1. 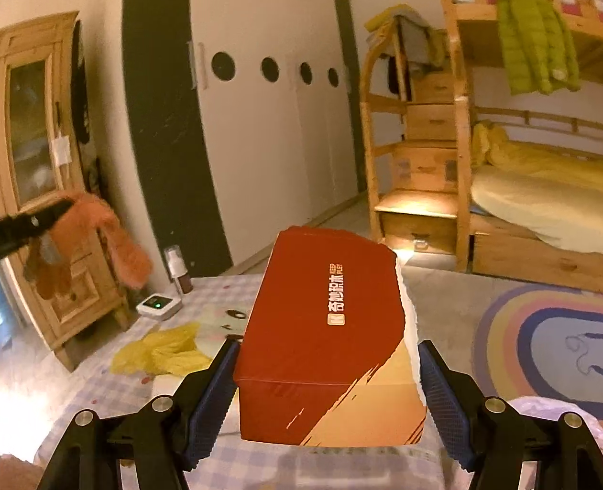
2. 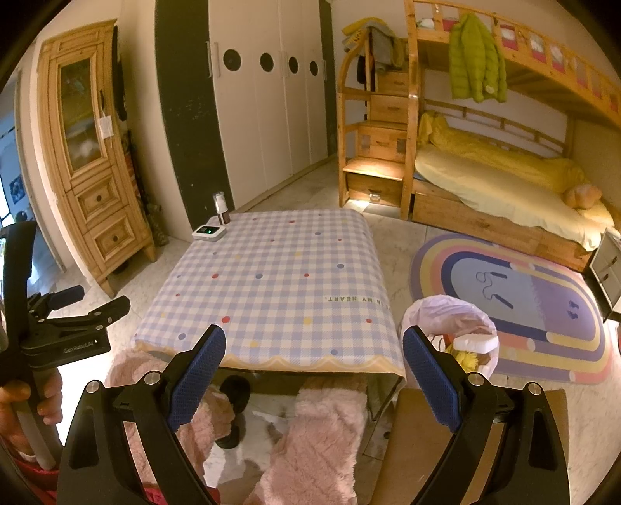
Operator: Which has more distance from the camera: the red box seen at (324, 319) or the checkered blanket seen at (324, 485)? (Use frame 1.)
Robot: the checkered blanket
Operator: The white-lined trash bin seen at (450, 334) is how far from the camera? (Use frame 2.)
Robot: around 60.0 cm
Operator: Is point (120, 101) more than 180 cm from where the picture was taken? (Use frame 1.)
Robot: no
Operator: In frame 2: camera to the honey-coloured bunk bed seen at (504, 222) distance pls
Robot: around 108.7 cm
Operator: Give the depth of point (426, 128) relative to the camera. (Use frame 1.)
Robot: around 170.6 cm
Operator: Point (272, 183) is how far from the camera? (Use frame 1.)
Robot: around 170.7 cm
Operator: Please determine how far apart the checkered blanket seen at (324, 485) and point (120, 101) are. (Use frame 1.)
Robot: around 134.4 cm
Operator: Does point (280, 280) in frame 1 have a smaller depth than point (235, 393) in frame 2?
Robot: yes
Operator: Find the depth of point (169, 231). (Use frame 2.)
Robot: around 143.3 cm
